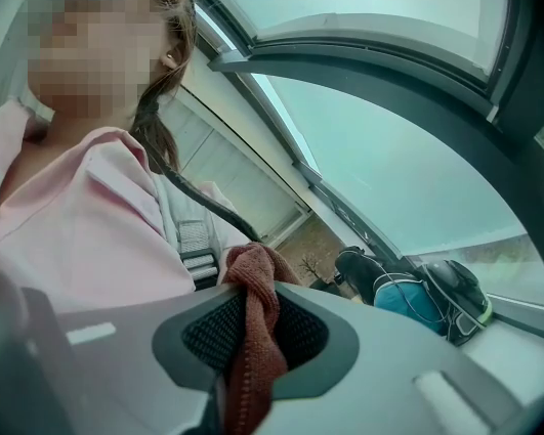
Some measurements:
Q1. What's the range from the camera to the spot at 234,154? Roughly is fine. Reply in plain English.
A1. I'd say 155 centimetres.

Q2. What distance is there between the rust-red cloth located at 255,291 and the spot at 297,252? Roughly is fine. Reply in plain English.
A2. Looks like 361 centimetres.

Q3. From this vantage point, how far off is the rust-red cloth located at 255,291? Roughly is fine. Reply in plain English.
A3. About 9 centimetres from the camera.

